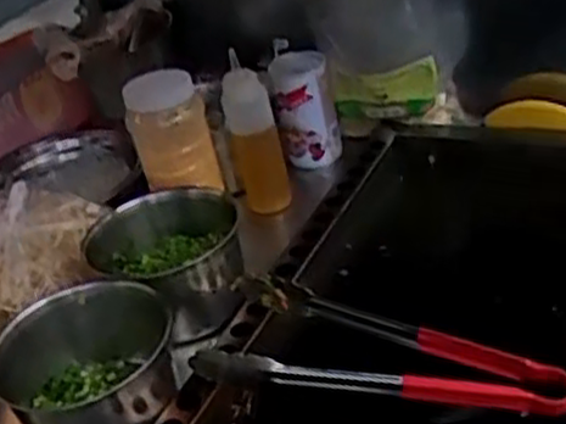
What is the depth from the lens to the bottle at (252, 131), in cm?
92.8
